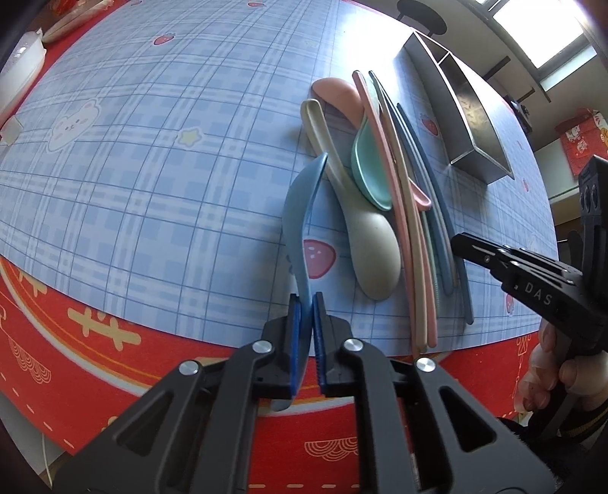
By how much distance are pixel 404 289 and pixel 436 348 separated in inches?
2.48

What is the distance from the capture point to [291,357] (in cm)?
6.9

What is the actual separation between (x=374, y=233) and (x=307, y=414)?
0.123 metres

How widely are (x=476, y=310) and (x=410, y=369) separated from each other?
0.574ft

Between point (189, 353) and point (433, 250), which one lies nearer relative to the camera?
point (189, 353)

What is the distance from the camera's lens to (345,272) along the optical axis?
0.483ft

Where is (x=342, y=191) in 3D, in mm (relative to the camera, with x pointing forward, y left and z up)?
(149, -25, 35)

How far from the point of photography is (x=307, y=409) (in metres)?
0.121

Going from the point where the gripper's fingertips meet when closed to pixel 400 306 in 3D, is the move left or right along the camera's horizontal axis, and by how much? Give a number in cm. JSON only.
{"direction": "right", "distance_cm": 6.9}

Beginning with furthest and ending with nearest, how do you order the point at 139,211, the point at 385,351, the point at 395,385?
the point at 385,351, the point at 139,211, the point at 395,385

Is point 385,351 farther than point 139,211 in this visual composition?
Yes

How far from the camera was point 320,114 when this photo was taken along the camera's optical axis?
15.5 cm

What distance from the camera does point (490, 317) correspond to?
181mm

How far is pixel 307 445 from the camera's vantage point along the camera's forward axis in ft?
0.374

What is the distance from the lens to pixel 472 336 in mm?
169

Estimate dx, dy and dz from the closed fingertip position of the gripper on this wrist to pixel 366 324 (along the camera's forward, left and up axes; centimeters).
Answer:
(1.3, -4.1, -1.7)

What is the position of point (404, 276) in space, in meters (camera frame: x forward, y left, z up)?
(0.159, -0.073, -0.023)

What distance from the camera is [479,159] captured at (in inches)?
7.23

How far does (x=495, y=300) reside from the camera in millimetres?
189

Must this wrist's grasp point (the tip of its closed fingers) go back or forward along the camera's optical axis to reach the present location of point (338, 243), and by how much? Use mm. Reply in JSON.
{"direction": "forward", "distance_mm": 20}

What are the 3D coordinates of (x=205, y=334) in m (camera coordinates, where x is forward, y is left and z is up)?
(0.117, 0.055, -0.051)

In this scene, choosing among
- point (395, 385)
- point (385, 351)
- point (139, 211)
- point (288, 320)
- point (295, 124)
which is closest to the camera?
point (395, 385)

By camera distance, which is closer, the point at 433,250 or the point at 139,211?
the point at 139,211

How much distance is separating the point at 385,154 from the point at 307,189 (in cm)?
7.9

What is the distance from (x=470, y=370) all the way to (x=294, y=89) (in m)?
0.311

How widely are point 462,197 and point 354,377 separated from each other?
0.222 metres

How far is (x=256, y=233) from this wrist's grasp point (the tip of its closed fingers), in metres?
0.050
